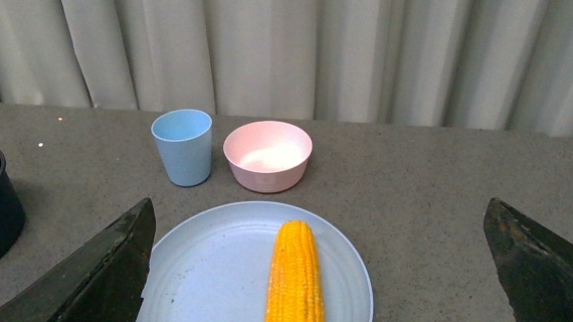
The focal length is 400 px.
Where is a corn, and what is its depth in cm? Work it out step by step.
Pixel: (295, 315)
Endpoints: (268, 287), (321, 287)
Size in pixels = 321 - 268 = 53 px
Actual size: about 4.6 cm
Distance = focal length * actual size / size in pixels = 400 * 4.6 / 53 = 34.7 cm
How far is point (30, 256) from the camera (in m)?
0.443
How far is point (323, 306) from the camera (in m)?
0.345
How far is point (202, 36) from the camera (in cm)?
63.2
